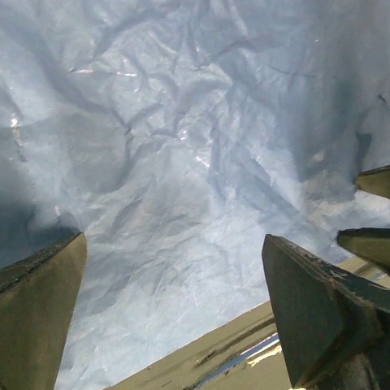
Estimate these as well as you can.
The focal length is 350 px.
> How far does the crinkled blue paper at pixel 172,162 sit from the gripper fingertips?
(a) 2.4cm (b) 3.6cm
(b)
